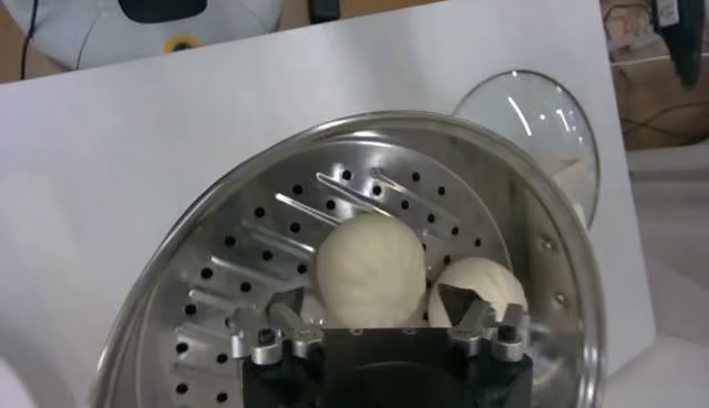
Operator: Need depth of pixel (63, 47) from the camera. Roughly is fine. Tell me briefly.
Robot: The camera is 75 cm from pixel (63, 47).
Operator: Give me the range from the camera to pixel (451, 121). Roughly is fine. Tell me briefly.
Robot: Estimated at 19 cm.
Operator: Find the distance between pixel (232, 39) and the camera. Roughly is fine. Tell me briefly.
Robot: 84 cm from the camera.
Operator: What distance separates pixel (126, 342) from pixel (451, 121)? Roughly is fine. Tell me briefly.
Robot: About 20 cm apart.
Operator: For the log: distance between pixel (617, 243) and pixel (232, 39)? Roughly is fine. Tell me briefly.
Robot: Just about 88 cm.
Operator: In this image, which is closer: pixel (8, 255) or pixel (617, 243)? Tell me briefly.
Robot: Pixel (8, 255).
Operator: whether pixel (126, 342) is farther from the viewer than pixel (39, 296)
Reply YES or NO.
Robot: NO
